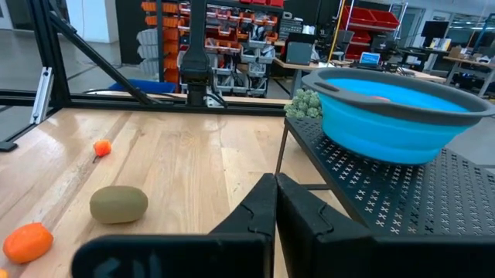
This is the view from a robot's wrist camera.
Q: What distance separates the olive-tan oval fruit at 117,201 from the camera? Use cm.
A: About 33 cm from the camera.
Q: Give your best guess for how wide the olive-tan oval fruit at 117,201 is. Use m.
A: About 0.05 m across.
